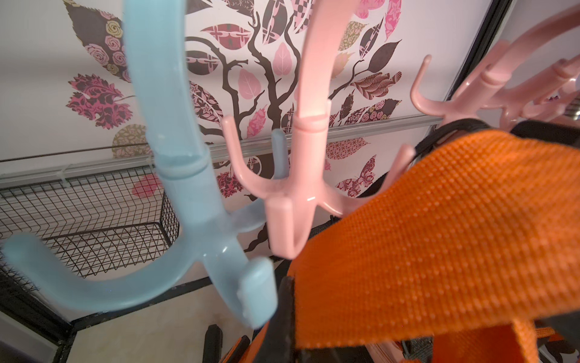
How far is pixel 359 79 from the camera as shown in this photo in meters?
0.51

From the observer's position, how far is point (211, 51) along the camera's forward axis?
0.36 metres

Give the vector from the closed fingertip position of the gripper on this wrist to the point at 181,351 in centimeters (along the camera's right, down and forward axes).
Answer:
(-27.3, 35.9, 40.4)

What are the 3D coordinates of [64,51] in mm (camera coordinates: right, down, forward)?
(-334, -168, 297)

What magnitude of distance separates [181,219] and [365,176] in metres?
0.74

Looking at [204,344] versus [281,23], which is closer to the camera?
[281,23]

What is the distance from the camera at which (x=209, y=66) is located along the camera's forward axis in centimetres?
37.4

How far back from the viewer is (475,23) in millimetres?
549

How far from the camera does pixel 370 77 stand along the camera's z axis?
0.52 metres

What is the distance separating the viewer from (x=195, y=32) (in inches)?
13.43

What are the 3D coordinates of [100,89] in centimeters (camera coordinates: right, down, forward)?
(-31.6, -13.1, 33.4)

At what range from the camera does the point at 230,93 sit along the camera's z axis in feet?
1.35

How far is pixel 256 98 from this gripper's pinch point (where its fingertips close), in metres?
0.41

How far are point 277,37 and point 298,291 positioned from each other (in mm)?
423

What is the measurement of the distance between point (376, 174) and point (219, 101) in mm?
597

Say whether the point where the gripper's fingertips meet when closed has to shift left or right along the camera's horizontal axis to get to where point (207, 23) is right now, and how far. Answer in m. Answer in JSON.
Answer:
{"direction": "left", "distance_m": 0.142}

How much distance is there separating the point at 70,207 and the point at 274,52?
49.6cm

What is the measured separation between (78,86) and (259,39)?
0.997ft

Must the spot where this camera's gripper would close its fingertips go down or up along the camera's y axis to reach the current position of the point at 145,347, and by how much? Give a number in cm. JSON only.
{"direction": "down", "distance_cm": 35.1}

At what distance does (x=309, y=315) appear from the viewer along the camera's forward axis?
67 mm

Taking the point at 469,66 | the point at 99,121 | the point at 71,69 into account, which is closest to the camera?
the point at 71,69

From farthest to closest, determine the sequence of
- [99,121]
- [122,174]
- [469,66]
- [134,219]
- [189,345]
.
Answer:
[469,66] > [189,345] > [134,219] > [122,174] > [99,121]

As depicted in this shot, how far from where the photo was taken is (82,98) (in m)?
0.33

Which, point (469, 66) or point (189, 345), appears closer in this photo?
point (189, 345)

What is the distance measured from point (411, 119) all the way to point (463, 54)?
0.709 feet

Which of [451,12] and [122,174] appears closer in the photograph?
[122,174]

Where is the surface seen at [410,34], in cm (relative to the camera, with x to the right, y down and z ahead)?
(28.6, -31.7, 49.0)
